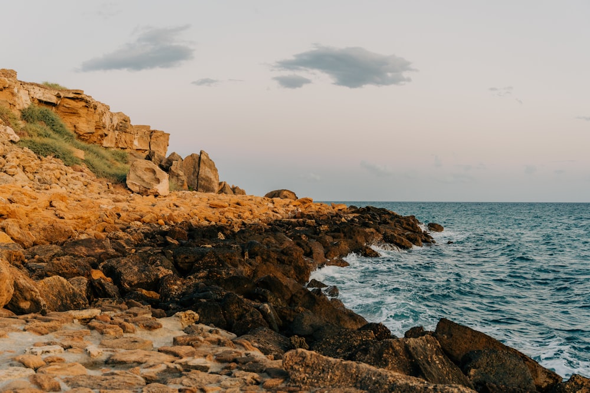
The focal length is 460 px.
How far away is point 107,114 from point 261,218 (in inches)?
588

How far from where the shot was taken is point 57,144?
2269 cm

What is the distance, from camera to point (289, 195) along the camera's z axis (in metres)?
35.2

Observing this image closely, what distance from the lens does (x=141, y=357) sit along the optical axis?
5.09 meters

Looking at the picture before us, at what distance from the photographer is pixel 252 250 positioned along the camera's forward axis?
1333 cm

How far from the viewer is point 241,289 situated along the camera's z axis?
9.60m

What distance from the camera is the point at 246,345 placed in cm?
584

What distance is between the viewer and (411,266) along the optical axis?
64.3 ft

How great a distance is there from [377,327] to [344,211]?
2696 centimetres

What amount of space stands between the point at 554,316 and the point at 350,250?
924cm

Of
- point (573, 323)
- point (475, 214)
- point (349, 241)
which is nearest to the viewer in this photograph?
point (573, 323)

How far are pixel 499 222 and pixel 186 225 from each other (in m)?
44.3

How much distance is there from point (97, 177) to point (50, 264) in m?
15.5

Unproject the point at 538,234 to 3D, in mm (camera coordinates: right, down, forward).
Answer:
(19760, 3106, 37062)

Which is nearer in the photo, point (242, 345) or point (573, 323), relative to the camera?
point (242, 345)

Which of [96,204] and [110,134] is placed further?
[110,134]

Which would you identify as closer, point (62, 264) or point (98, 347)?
point (98, 347)

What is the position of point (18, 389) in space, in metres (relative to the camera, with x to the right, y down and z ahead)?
(-2.32, 1.62, 3.84)

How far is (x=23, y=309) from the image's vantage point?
21.2 feet

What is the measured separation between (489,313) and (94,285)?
10.2 meters

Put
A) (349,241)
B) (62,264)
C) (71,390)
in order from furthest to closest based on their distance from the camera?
(349,241), (62,264), (71,390)

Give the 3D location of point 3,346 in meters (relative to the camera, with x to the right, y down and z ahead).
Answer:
(-3.20, 1.65, 5.01)

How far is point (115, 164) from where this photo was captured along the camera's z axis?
27969 millimetres
